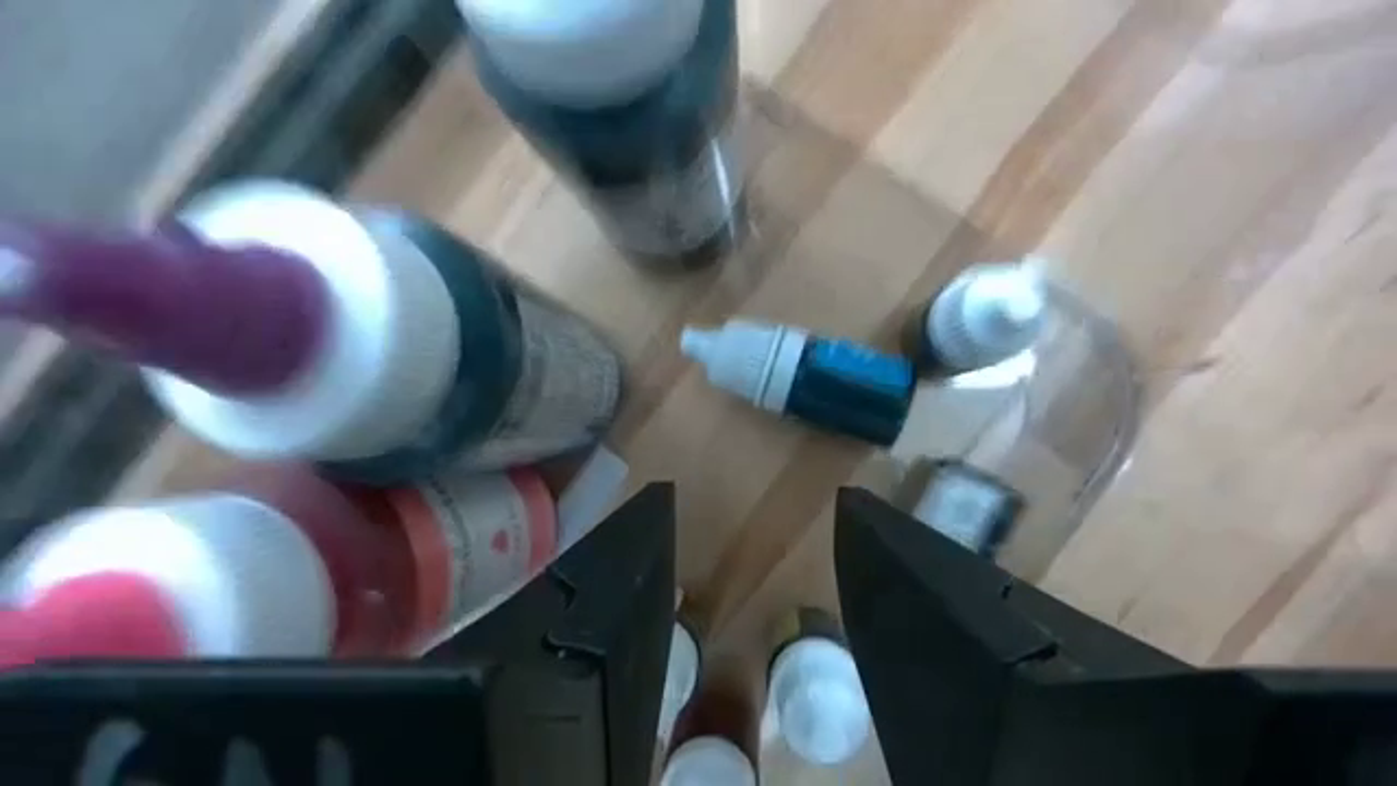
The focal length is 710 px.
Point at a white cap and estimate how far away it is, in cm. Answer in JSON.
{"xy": [583, 51], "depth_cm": 7.4}
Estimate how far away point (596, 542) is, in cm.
8.3
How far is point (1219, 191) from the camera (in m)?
0.156
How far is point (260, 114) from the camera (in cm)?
16.5
